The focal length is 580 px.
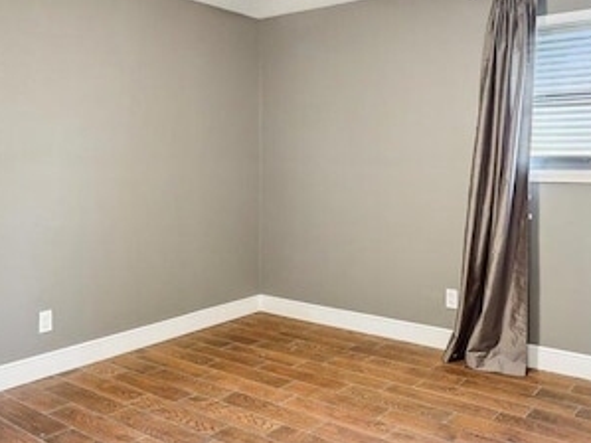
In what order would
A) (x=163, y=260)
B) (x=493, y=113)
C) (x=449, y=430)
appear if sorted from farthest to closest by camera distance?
(x=163, y=260)
(x=493, y=113)
(x=449, y=430)

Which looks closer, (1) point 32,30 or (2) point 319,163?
(1) point 32,30

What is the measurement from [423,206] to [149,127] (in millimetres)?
1980

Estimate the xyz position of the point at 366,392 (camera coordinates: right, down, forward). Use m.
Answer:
(0.39, 0.93, 3.30)

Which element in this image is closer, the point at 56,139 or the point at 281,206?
the point at 56,139

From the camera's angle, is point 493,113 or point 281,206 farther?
point 281,206

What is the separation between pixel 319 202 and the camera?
15.0ft

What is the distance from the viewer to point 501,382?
3.42 m

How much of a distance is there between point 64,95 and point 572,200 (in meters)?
3.09

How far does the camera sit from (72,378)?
3521 millimetres

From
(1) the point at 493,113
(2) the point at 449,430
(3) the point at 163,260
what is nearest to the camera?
(2) the point at 449,430

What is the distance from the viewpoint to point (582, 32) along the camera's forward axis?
10.9ft

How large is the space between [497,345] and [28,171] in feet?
9.72

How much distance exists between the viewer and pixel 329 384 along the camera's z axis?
3.42 m

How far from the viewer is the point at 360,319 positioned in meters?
4.40

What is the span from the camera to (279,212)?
4820 mm

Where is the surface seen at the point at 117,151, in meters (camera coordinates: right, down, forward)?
(-1.17, -0.47, 3.84)

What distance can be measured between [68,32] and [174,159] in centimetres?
113

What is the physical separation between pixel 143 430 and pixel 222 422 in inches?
14.6

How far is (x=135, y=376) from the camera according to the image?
3.55m

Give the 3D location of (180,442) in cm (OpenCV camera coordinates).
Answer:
(-52, 98, 275)

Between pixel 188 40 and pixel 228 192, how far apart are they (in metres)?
1.21

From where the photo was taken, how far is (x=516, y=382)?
11.2ft
